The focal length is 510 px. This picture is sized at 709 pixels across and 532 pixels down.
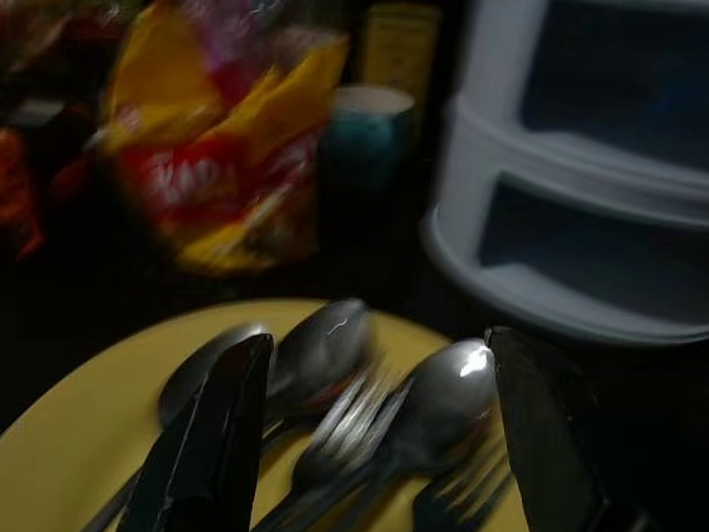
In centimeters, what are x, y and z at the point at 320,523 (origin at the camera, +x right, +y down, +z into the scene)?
(-1.2, 9.1, 17.8)

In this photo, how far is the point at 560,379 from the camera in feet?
0.27

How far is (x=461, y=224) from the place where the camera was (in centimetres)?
34.2

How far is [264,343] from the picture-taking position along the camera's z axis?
0.342 ft

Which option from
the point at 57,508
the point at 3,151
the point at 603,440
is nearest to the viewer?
the point at 603,440

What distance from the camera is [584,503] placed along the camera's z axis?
0.07 m

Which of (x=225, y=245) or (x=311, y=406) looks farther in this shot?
(x=225, y=245)

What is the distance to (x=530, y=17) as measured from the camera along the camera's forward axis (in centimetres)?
26.8

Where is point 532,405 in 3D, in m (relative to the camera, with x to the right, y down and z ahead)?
(0.030, 0.023, 0.086)

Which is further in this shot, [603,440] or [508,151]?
[508,151]

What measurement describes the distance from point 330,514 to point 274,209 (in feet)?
0.59

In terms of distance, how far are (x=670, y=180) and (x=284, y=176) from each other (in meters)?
0.20

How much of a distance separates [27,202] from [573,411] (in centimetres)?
33.4

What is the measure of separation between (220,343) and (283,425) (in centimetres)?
4.6

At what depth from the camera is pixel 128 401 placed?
208 mm

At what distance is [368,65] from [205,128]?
0.774 ft

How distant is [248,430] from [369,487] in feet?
0.39

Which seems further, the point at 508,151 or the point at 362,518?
the point at 508,151

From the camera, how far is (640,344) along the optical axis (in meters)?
0.32

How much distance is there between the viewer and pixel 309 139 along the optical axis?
0.30 meters

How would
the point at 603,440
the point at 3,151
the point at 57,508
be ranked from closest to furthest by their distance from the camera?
the point at 603,440 < the point at 57,508 < the point at 3,151

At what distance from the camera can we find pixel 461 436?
19.6 cm

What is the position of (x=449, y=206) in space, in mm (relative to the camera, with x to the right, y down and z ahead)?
(65, -41, 352)
